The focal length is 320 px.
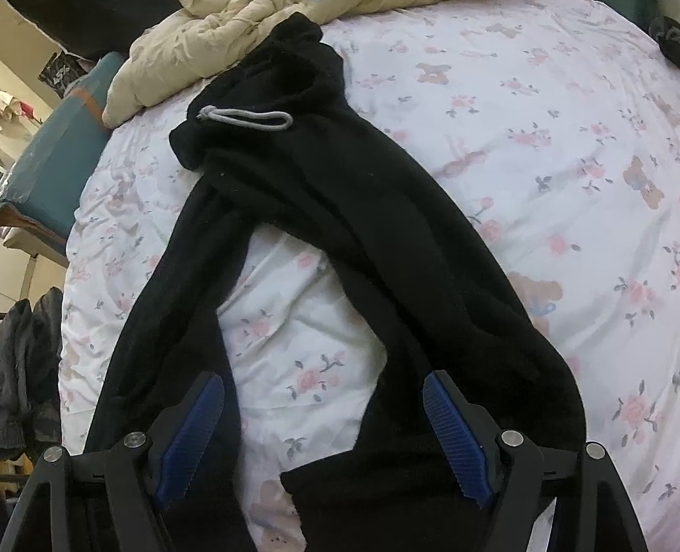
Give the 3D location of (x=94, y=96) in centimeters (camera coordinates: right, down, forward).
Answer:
(-71.2, -55.0, 60.7)

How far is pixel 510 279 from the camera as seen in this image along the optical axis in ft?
0.711

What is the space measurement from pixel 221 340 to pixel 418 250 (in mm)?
185

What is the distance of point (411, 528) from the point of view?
0.484 ft

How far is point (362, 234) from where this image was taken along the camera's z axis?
243 mm

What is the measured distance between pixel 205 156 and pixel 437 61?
1.147ft

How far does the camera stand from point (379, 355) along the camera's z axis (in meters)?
0.227

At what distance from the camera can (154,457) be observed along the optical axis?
5.8 cm

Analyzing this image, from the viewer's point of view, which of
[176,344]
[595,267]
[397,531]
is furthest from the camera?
[176,344]

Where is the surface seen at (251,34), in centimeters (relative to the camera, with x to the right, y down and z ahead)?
(-19.7, -57.2, 56.0)

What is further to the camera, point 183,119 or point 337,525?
point 183,119

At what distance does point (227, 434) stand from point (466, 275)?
0.719ft

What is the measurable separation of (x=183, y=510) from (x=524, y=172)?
1.387 feet

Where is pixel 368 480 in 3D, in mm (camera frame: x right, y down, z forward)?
(20, 130, 171)

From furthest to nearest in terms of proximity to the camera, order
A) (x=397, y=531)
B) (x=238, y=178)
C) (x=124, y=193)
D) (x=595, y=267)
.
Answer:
(x=124, y=193) → (x=238, y=178) → (x=595, y=267) → (x=397, y=531)

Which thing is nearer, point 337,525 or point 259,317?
point 337,525

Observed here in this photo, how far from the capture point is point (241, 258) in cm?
30.3

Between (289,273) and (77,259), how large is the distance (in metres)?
0.417

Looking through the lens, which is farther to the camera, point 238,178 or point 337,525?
point 238,178

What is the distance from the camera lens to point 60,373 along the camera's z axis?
29.5cm

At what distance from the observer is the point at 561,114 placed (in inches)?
10.53

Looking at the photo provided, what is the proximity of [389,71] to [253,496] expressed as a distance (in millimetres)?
517

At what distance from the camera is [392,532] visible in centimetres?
15.0
